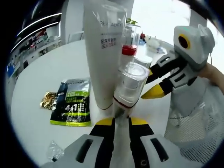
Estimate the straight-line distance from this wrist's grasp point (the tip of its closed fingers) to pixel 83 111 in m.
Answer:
0.08

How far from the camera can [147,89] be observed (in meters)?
0.23

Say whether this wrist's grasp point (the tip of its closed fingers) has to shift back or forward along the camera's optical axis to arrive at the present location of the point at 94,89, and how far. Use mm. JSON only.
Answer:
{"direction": "back", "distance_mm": 27}

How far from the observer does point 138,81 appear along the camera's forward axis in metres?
0.07

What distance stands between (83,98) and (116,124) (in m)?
0.10

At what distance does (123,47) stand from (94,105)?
13.9 centimetres

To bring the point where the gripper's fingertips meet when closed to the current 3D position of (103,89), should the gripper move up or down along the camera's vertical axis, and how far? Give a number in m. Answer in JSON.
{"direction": "up", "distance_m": 0.046}

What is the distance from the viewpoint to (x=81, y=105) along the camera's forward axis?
0.16 metres

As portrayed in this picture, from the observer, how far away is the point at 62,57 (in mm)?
356

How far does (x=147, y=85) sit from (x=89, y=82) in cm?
19.5

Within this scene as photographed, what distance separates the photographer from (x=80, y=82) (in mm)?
215

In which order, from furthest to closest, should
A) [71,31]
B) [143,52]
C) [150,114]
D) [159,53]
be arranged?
[71,31]
[159,53]
[143,52]
[150,114]

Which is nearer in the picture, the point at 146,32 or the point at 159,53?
the point at 159,53

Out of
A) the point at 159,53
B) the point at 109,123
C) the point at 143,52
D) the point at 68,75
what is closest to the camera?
the point at 109,123

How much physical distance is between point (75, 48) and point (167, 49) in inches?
81.59

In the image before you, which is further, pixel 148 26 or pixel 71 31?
pixel 71 31

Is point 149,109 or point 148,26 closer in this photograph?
point 149,109

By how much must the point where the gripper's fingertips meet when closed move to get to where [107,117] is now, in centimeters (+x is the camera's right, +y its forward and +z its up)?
(-2.4, 2.6, -1.8)

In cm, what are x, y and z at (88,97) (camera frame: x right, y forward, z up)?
(-8.0, 18.0, -2.9)

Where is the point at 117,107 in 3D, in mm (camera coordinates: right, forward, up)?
(-2, 94, -28)

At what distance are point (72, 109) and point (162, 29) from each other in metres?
2.34

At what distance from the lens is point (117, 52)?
80mm

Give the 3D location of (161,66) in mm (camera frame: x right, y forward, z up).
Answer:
(90, 136, 42)

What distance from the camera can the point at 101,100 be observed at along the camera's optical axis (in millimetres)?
111

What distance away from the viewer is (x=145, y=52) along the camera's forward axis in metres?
0.57

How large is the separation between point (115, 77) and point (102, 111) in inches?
3.86

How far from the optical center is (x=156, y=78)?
0.16 meters
